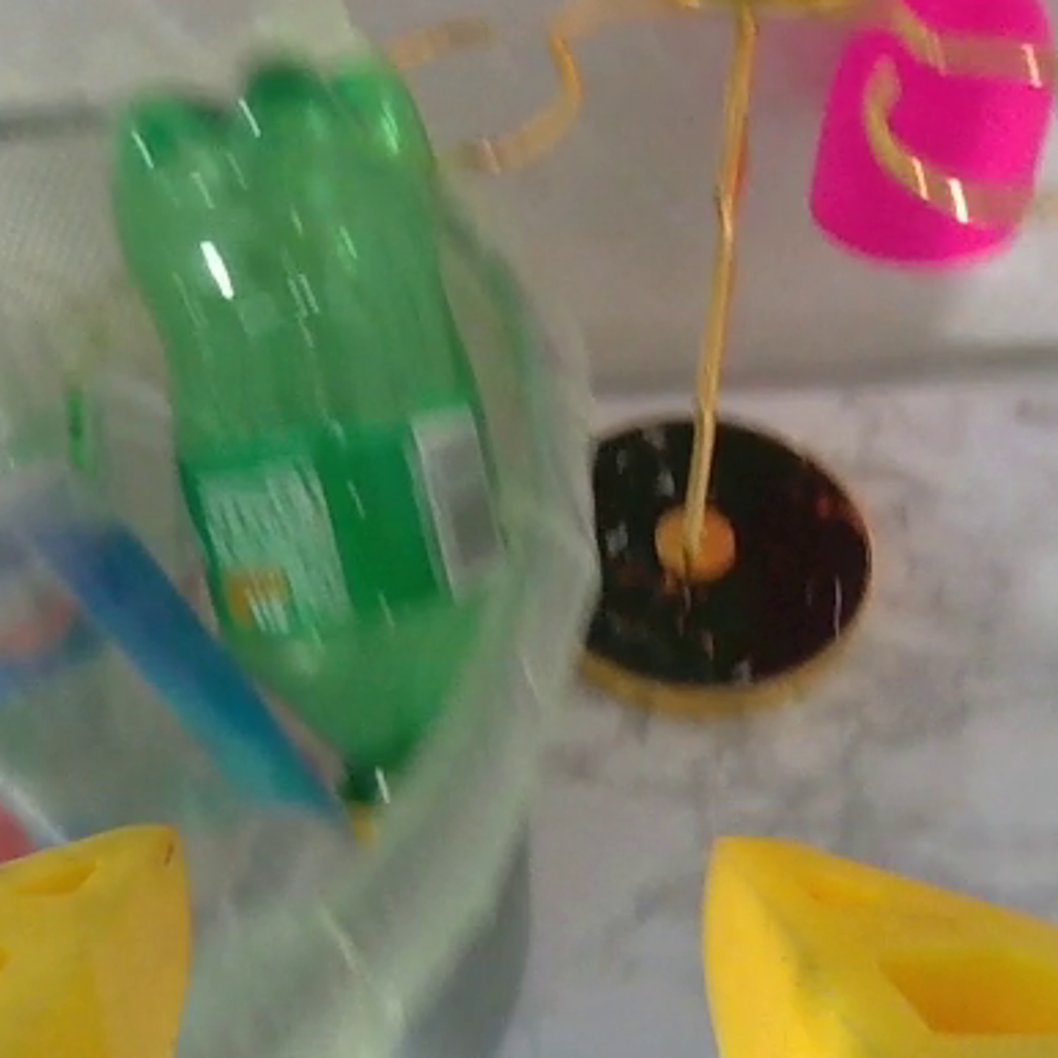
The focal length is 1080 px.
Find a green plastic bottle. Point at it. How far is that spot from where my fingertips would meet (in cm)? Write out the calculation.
Where the fingertips would meet: at (447, 888), depth ≈ 9.3 cm
Green plastic bottle: at (286, 217), depth ≈ 18.7 cm
Ahead = object depth - fingertip depth = 18.7 - 9.3 = 9.4 cm
Right of the fingertips ≈ -2.7 cm
Down from the fingertips ≈ -8.0 cm
Straight-line distance = sqrt(ahead^2 + right^2 + down^2) = sqrt(9.4^2 + (-2.7)^2 + (-8.0)^2) = 12.6 cm
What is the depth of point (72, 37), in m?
0.448
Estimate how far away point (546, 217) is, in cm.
51.2
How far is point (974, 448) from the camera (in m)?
0.527
